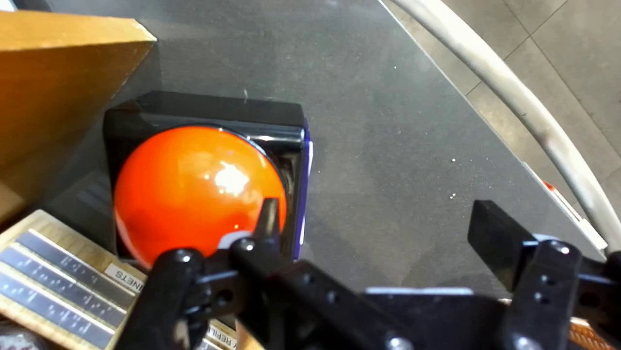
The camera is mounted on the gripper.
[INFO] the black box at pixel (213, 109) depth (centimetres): 22.1
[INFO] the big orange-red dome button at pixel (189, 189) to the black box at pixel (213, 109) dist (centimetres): 7.4
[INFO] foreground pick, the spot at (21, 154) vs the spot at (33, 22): spot at (33, 22)
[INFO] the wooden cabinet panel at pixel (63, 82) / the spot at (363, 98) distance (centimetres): 18.5
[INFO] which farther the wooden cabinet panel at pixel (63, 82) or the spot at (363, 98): spot at (363, 98)
